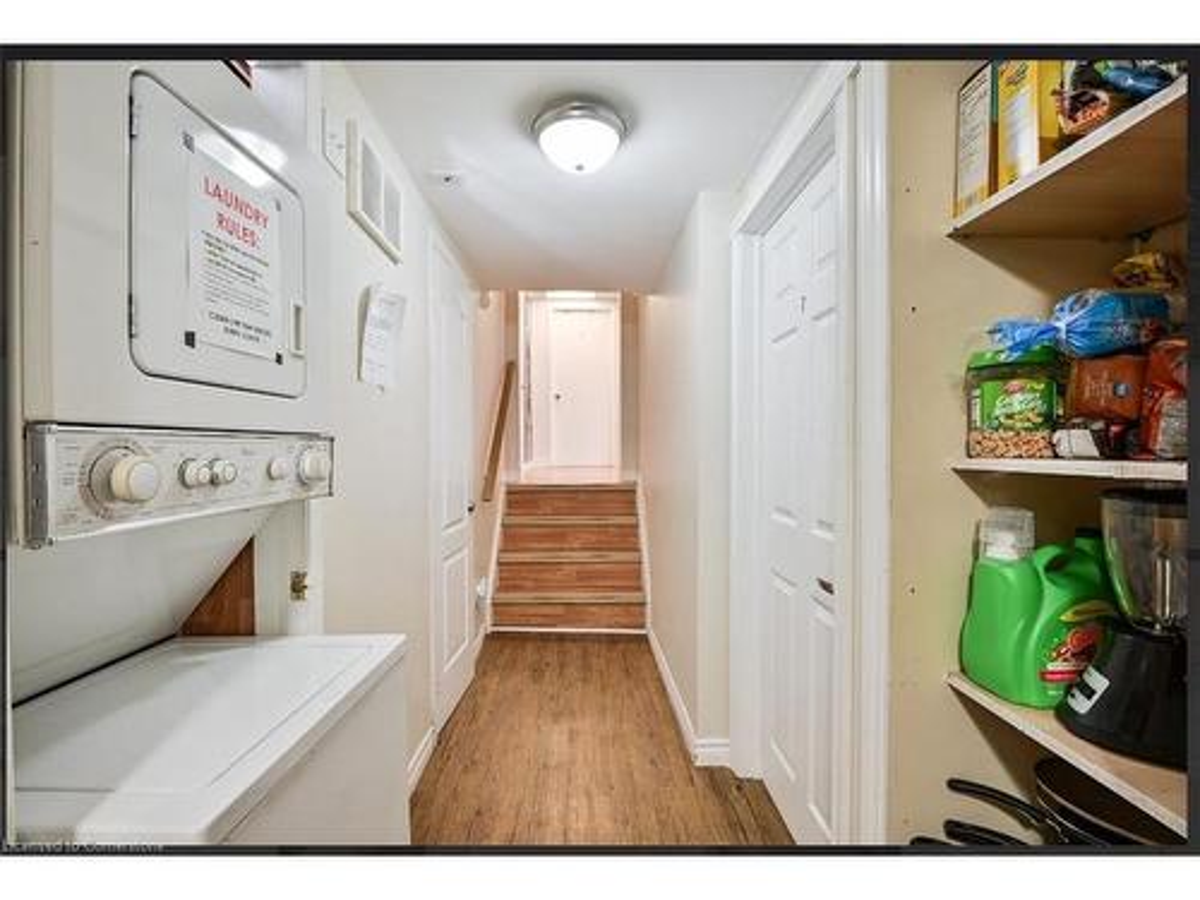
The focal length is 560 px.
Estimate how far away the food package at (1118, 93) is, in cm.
68.3
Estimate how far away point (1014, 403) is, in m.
0.81
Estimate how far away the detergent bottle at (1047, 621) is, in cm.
81.3
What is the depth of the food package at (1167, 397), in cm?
66.1
